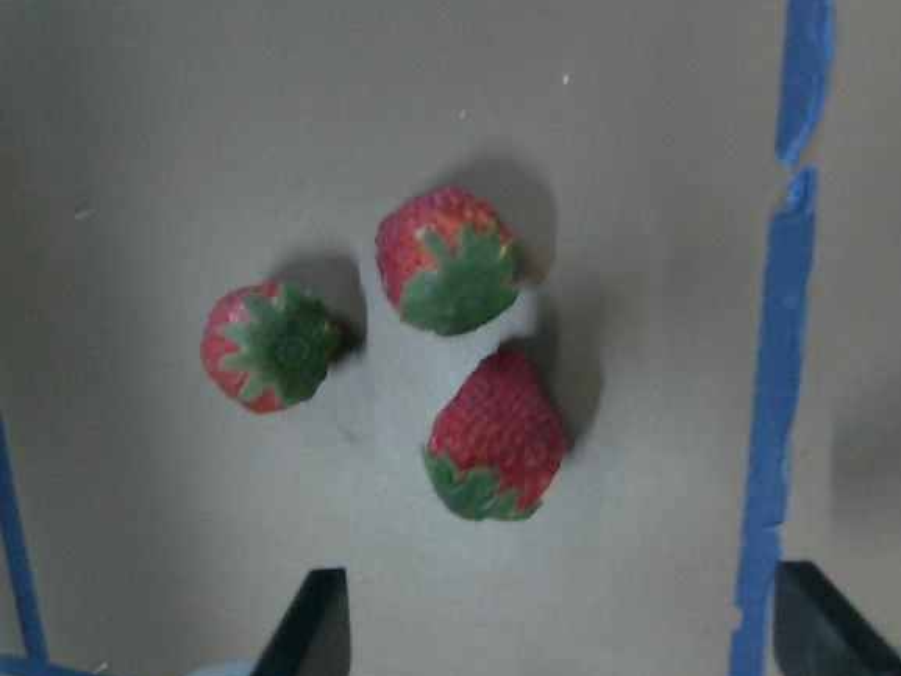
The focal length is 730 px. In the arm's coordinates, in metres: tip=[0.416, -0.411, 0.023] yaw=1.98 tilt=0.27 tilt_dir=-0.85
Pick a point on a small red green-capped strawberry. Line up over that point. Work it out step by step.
Small red green-capped strawberry: at (445, 247)
Spot straight below the gripper: (580, 520)
Error right in the image ~ -0.023 m
Error up in the image ~ 0.074 m
Image right, in the arm's axes = (cos(yaw), sin(yaw)) = (cos(1.98), sin(1.98)) = (-0.398, 0.917)
Image up, in the arm's axes = (-sin(yaw), cos(yaw)) = (-0.917, -0.398)
Move = error right * image right + error up * image up = -0.023 * (-0.398, 0.917) + 0.074 * (-0.917, -0.398) = (-0.059, -0.051) m
New position = tip + move = (0.416, -0.411) + (-0.059, -0.051) = (0.357, -0.462) m
Length of the move = sqrt((-0.059)**2 + (-0.051)**2) = 0.078 m
Lined up before the move (within 0.02 m)? 0.078 >= 0.02, so no
